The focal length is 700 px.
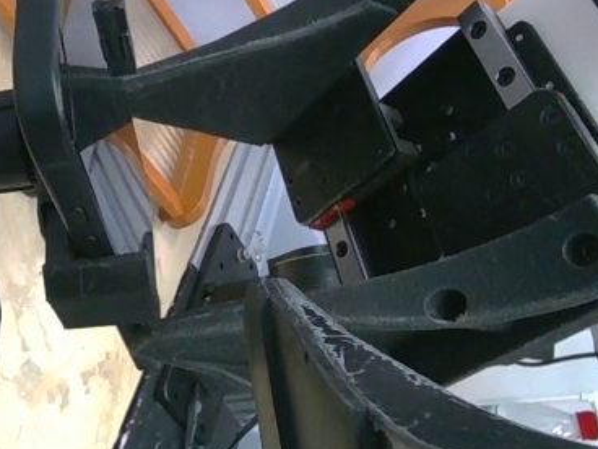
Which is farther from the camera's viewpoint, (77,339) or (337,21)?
(77,339)

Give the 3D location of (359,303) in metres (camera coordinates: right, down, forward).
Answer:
(0.014, 0.019, 0.179)

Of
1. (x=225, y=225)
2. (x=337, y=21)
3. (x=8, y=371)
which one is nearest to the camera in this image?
(x=337, y=21)

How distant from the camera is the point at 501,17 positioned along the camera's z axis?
0.746 feet

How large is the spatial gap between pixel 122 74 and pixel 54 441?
29.6 cm

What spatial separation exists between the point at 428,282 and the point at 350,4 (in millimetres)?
92

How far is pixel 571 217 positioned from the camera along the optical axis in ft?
0.571

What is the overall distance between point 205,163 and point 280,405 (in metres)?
0.487

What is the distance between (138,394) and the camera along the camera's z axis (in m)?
0.499

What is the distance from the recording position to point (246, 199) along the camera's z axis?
2.367ft

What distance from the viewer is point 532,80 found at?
209 mm

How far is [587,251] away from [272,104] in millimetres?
101

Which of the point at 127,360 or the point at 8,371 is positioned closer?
the point at 8,371

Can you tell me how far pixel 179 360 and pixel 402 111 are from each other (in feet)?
0.362

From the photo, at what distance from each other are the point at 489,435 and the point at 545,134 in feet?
0.424

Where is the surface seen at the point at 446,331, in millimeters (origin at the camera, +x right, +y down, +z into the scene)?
(37, 27, 191)

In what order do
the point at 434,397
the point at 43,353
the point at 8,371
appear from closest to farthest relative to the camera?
the point at 434,397 < the point at 8,371 < the point at 43,353

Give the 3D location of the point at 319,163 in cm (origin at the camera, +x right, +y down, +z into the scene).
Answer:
(0.6, -2.0, 23.6)

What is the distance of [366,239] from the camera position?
0.230m

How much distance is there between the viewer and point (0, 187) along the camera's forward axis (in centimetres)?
16.8

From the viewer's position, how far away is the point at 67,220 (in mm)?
130

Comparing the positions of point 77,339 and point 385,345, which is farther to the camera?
point 77,339

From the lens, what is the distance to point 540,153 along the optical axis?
0.637ft
